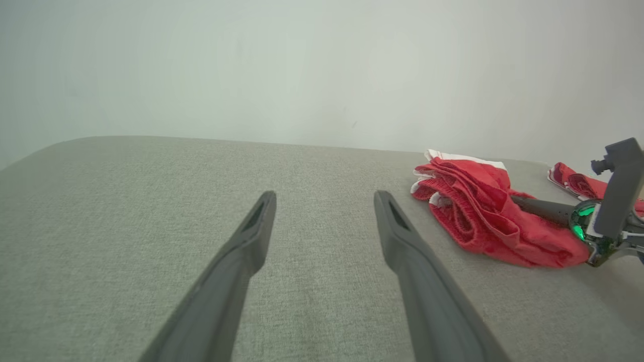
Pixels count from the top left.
Which is the closer of the two, the point at column 189, row 14 or the point at column 93, row 151?
[1] the point at column 189, row 14
[2] the point at column 93, row 151
Answer:
[2] the point at column 93, row 151
Give me the depth of the point at column 487, row 153.
[1] 1.40 metres
[2] 0.98 metres
[3] 0.48 metres
[4] 0.69 metres
Answer:
[4] 0.69 metres
How far away does the point at column 377, row 122 sit from the point where this was shot?
[1] 0.35 metres
[2] 0.60 metres
[3] 0.20 metres
Answer:
[2] 0.60 metres
If I'm looking through this camera, how far away is the point at column 152, row 44?
[1] 0.25 metres
[2] 0.15 metres
[3] 0.77 metres
[4] 0.44 metres
Answer:
[4] 0.44 metres
Please tell me the depth of the point at column 326, row 86 as seen from the camera.
[1] 0.90 metres
[2] 0.53 metres
Answer:
[2] 0.53 metres
How much is the distance from the point at column 75, row 121 to the point at column 93, row 151?
[1] 0.46 metres
[2] 0.27 metres
Answer:
[2] 0.27 metres
Give me the direct distance from the point at column 377, row 122 to the point at column 189, row 14.
[1] 1.31 metres
[2] 0.44 metres
[3] 0.76 metres
Answer:
[2] 0.44 metres
